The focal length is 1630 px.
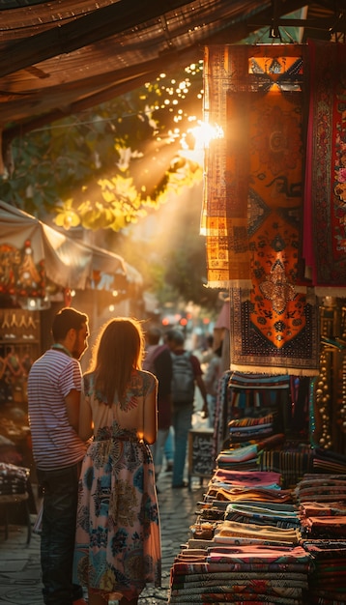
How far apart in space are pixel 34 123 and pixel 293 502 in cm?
593

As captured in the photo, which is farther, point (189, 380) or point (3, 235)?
point (189, 380)

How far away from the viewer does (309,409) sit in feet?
40.4

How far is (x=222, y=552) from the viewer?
318 inches

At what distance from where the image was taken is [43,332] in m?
22.6

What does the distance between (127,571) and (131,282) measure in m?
19.5

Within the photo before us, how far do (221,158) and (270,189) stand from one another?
35 cm

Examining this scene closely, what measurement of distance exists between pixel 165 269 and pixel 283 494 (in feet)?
193

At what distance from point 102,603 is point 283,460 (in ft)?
9.60

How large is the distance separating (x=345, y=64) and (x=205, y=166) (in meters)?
1.12

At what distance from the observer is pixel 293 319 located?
10.2m

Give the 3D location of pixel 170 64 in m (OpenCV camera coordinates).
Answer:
(-0.02, -1.75, 11.92)

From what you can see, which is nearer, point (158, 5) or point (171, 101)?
point (158, 5)

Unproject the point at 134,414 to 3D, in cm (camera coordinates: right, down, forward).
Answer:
(-23, 66, 961)

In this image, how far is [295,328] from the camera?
10.2 m

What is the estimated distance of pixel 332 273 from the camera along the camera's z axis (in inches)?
365

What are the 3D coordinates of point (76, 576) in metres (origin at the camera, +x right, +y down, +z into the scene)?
(-0.57, 1.62, 9.62)

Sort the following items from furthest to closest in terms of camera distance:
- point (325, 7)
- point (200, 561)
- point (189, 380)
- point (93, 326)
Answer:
point (93, 326) > point (189, 380) > point (325, 7) > point (200, 561)

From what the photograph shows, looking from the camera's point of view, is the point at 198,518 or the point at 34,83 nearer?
the point at 198,518

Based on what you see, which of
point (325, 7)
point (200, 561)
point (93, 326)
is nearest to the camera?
point (200, 561)

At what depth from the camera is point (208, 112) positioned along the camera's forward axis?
32.5 feet

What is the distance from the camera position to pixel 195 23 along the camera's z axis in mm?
10874

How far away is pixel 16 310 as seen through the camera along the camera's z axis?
70.2 ft
